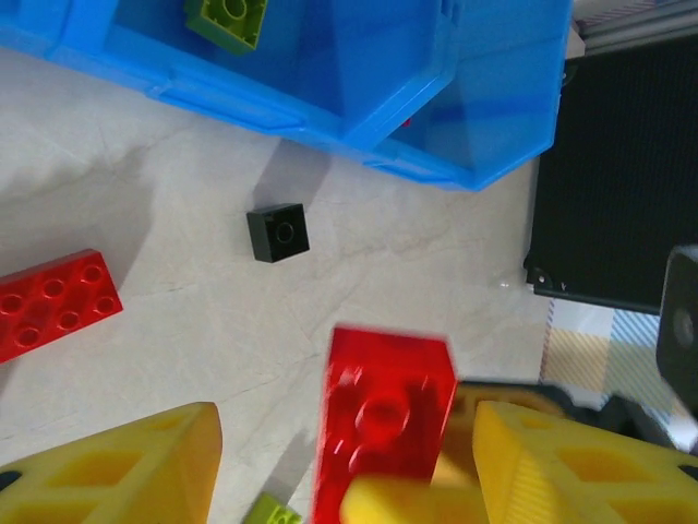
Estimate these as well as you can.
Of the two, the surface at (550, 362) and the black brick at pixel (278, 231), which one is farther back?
the surface at (550, 362)

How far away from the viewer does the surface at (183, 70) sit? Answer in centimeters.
approximately 18.2 centimeters

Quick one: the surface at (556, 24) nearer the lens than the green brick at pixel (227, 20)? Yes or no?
no

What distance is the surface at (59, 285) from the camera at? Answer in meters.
approximately 0.189 meters

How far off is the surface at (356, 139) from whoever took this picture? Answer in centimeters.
approximately 25.1 centimeters

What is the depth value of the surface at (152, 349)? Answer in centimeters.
approximately 24.3 centimeters

